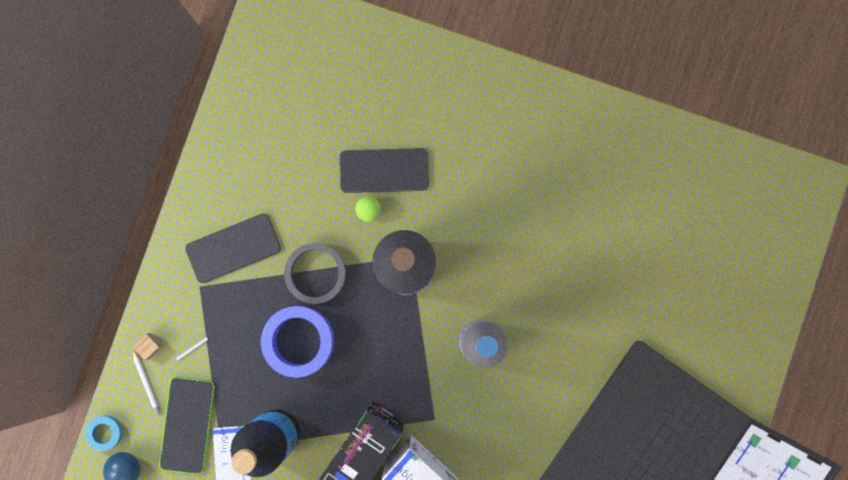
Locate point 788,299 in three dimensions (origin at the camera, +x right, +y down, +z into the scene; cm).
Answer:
(58.3, 9.5, 164.5)

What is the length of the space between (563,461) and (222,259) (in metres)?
0.628

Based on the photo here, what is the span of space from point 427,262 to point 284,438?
0.333 m

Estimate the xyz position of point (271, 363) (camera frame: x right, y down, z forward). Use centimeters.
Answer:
(-23.6, 19.1, 159.0)

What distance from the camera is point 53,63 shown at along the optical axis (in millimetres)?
1710

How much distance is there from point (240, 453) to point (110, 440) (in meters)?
0.381

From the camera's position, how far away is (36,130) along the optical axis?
1.733 m

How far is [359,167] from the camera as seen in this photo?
5.414 ft

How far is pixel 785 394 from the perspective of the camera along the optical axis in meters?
2.416

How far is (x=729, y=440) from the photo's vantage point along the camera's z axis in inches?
63.76

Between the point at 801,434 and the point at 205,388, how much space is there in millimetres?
1475

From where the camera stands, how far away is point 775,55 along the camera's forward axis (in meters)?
2.466

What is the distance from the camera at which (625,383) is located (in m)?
1.625

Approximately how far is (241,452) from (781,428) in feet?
5.025

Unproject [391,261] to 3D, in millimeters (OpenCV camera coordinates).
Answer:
(-43, 29, 1363)

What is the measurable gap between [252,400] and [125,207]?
34.46 inches

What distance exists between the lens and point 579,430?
5.316 feet

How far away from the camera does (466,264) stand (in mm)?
1649
